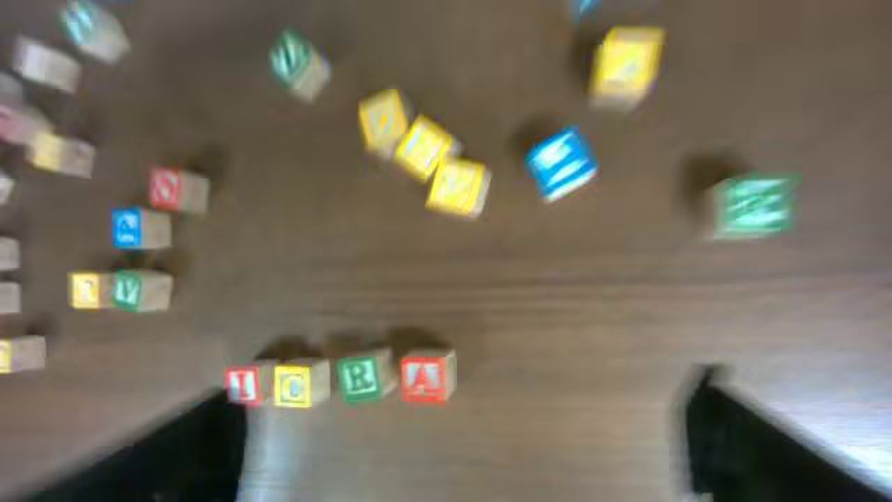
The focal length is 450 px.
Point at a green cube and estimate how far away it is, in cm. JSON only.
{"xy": [750, 197], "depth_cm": 25.3}
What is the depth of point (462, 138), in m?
0.334
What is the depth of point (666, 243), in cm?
29.4
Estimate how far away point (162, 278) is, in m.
0.395
